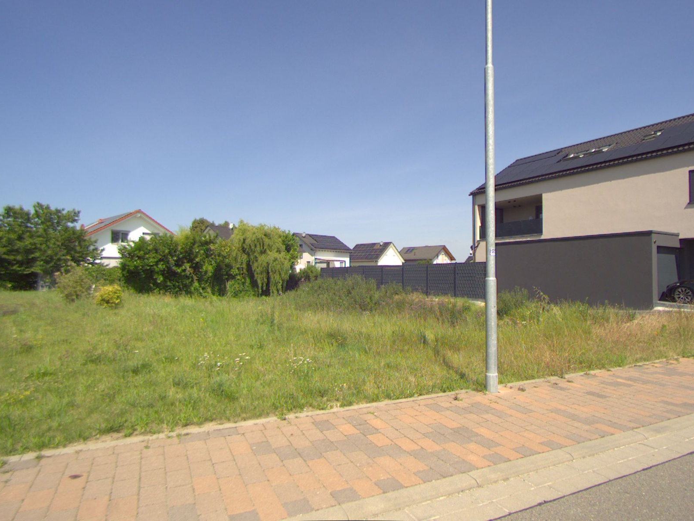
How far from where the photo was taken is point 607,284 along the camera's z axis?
18.4 meters

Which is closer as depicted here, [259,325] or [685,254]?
[259,325]

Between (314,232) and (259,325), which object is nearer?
(259,325)

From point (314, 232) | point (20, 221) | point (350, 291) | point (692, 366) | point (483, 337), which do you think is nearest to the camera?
point (483, 337)

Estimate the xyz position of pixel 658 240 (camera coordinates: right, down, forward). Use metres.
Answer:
(12.93, -0.80, 17.50)

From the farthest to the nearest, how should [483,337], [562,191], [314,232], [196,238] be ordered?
1. [314,232]
2. [196,238]
3. [562,191]
4. [483,337]

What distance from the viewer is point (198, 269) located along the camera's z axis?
1495 inches

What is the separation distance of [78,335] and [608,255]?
63.6 feet

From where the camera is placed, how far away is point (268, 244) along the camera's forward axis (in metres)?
39.9

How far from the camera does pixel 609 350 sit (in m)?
7.20

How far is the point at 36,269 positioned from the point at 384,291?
86.3ft

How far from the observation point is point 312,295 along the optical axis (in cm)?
3043

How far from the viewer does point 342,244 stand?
77.8m

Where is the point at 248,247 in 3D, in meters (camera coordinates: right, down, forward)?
(-9.02, -1.13, 39.36)

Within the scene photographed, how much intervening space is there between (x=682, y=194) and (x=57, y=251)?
37.2 metres

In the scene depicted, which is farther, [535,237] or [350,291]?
[350,291]

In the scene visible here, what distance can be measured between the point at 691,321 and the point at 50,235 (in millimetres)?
37825

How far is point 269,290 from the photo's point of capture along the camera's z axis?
3933 cm

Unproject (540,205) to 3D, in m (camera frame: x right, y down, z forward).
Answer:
(10.86, -2.97, 23.83)

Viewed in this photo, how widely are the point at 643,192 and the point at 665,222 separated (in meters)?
1.68

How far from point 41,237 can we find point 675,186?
126 ft

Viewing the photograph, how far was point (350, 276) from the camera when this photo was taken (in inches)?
1238

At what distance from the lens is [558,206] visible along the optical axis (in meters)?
22.9
